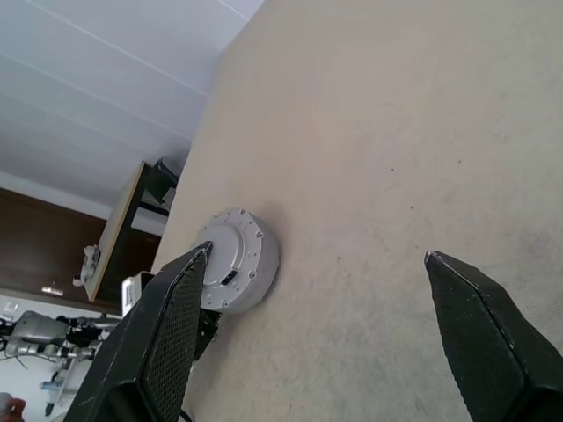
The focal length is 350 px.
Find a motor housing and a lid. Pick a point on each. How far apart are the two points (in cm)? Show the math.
Motor housing: pixel (251, 265), depth ≈ 27.8 cm
Lid: pixel (227, 249), depth ≈ 29.6 cm
Difference in the image plane ≈ 2.4 cm
Depth difference = 29.6 - 27.8 = 1.8 cm
Straight-line distance = √(difference in the image plane² + depth difference²) = √(2.4² + 1.8²) = 3.0 cm
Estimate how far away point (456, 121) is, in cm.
20.4
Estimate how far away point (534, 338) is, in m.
0.067
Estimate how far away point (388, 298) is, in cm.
19.8
